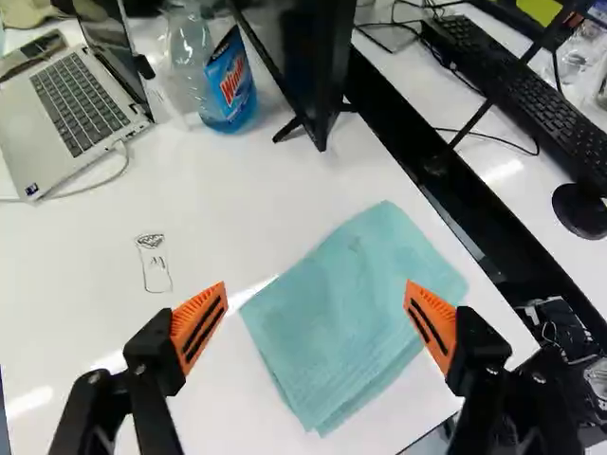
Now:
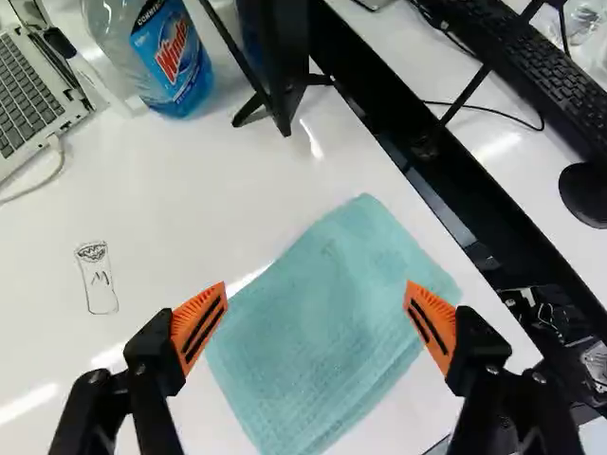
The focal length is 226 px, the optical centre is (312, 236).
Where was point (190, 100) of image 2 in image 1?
[239, 119]
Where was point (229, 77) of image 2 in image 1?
[270, 102]
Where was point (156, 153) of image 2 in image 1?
[208, 161]
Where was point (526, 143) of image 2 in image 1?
[524, 166]
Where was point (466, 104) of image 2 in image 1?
[471, 131]
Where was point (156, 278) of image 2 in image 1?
[205, 264]
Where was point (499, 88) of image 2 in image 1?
[499, 119]
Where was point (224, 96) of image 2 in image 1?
[266, 117]
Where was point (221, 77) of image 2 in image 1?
[263, 102]
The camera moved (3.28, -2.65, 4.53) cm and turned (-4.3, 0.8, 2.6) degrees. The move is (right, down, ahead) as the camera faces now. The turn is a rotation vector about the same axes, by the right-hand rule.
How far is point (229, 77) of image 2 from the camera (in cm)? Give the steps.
Match in image 1: (270, 102)
Lens distortion: small
Without the rotation = (270, 102) rotated by (4.3, -0.8, -2.6) degrees = (258, 80)
Parallax in x = 258 - 229 = 29 px
Pixels from centre = 258 - 312 = -54 px
Depth = (focal length * move right - pixels from centre * move ahead) / parallax = (226 * 3.28 - (-54) * 4.53) / 29 = (741.28 - (-244.62)) / 29 = 985.9 / 29 = 34.0 cm
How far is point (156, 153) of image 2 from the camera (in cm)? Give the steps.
Match in image 1: (208, 161)
Lens distortion: small
Without the rotation = (208, 161) rotated by (4.3, -0.8, -2.6) degrees = (197, 146)
Parallax in x = 197 - 156 = 41 px
Pixels from centre = 197 - 312 = -115 px
Depth = (focal length * move right - pixels from centre * move ahead) / parallax = (226 * 3.28 - (-115) * 4.53) / 41 = (741.28 - (-520.95)) / 41 = 1262.23 / 41 = 30.8 cm
